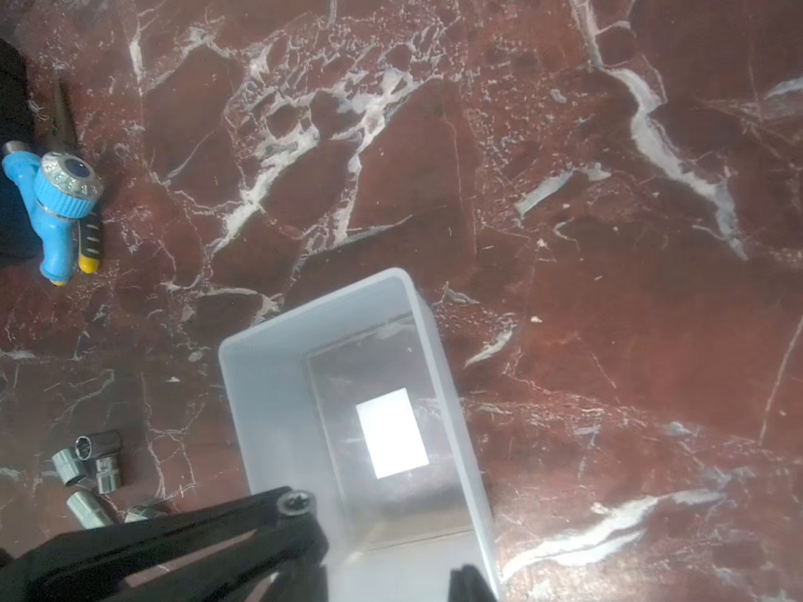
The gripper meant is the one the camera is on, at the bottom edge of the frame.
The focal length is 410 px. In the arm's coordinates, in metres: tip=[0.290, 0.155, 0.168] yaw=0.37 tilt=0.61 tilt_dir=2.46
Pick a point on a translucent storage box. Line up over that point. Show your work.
Translucent storage box: pixel (348, 416)
Spot straight below the gripper: (472, 462)
Offset right in the image ≈ -0.081 m
Offset up in the image ≈ 0.022 m
Image right, in the arm's axes = (cos(yaw), sin(yaw)) = (cos(0.37), sin(0.37)) = (0.932, 0.362)
Image up, in the arm's axes = (-sin(yaw), cos(yaw)) = (-0.362, 0.932)
Move = offset right · image right + offset up · image up = -0.081 · (0.932, 0.362) + 0.022 · (-0.362, 0.932) = (-0.083, -0.009) m
Target = tip + move = (0.290, 0.155) + (-0.083, -0.009) = (0.207, 0.146) m
Length of the move = √((-0.083)² + (-0.009)²) = 0.083 m
Already lined up (within 0.02 m)? 0.083 ≥ 0.02, so no
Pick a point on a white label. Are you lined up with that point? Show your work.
White label: pixel (397, 452)
Spot straight below the gripper: (472, 462)
Offset right in the image ≈ -0.047 m
Offset up in the image ≈ 0.002 m
Image right, in the arm's axes = (cos(yaw), sin(yaw)) = (cos(0.37), sin(0.37)) = (0.932, 0.362)
Image up, in the arm's axes = (-sin(yaw), cos(yaw)) = (-0.362, 0.932)
Move = offset right · image right + offset up · image up = -0.047 · (0.932, 0.362) + 0.002 · (-0.362, 0.932) = (-0.045, -0.015) m
Target = tip + move = (0.290, 0.155) + (-0.045, -0.015) = (0.245, 0.140) m
Length of the move = √((-0.045)² + (-0.015)²) = 0.047 m
Lined up (within 0.02 m)? 0.047 ≥ 0.02, so no
